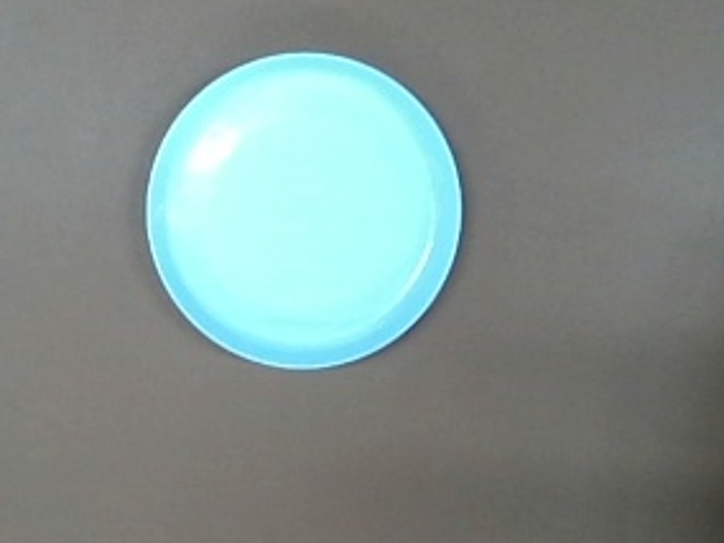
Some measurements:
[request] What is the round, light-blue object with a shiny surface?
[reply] It is a light-blue plate.
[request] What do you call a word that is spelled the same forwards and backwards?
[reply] A palindrome
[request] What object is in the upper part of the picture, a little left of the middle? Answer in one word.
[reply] Plate
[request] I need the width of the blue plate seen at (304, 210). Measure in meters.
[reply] Approximately 0.188 metres.
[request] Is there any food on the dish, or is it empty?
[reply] The dish is empty.
